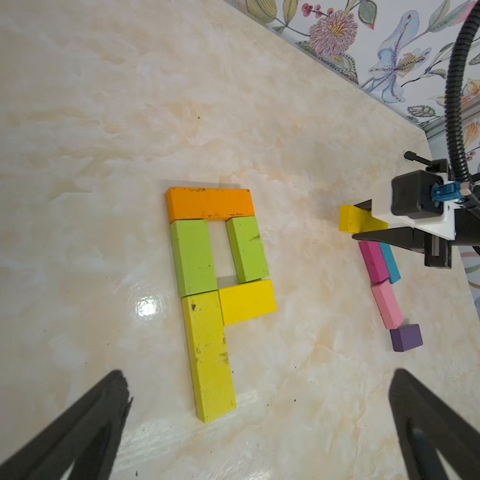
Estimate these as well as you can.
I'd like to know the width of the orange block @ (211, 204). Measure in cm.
2.9
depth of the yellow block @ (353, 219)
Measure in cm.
30.2
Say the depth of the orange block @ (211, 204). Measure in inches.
9.9
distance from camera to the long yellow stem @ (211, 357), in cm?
21.3
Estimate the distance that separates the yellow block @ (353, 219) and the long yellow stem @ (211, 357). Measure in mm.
200
